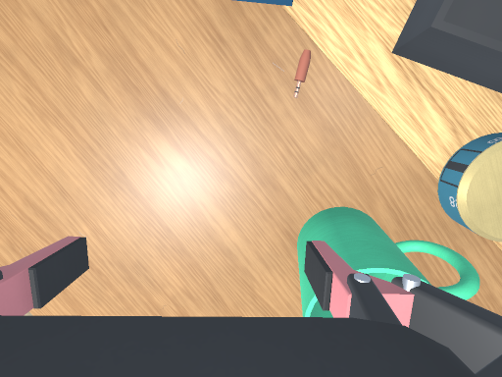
In the actual world, the spot at pixel <317, 218> is how far from the plug seen at <302, 70>?
Answer:
0.13 m
Between the spot at pixel <360, 96> and the spot at pixel <477, 281>, what's the distance?
Answer:
0.16 m
Estimate depth: the plug seen at <302, 70>.
Answer:
0.21 m
depth of the spot at pixel <292, 260>
Answer:
0.27 m
What's the z-distance of the spot at pixel <223, 93> from the camera?
Answer:
0.23 m
distance the spot at pixel <223, 93> and the spot at pixel <487, 258>
Answer:
0.29 m
How far is it from the spot at pixel <292, 260> over to the spot at pixel <118, 49>?
Answer:
0.27 m
Tell me how far into the scene the spot at pixel <317, 218> sits, measured from the camera.
Answer:
0.24 m
